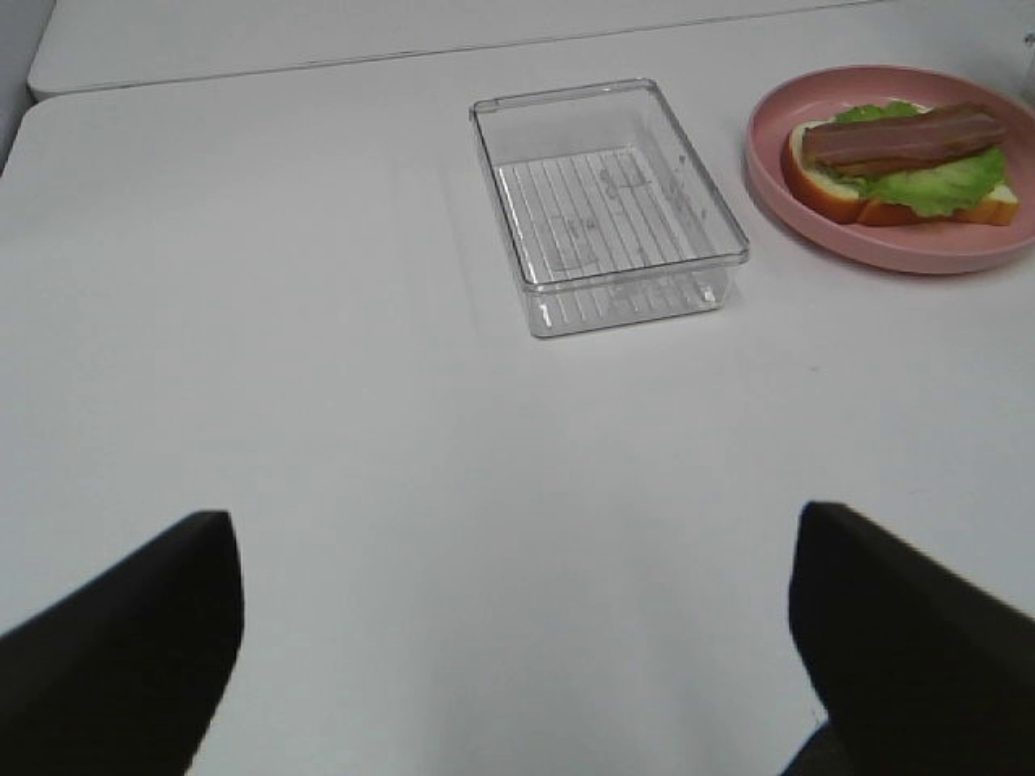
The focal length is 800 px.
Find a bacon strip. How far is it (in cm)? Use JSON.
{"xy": [940, 136], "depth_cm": 51.9}
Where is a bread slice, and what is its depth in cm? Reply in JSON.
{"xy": [835, 201], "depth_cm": 52.2}
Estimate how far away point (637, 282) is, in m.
0.459
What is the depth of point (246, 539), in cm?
39.2
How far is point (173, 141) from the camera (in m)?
0.611
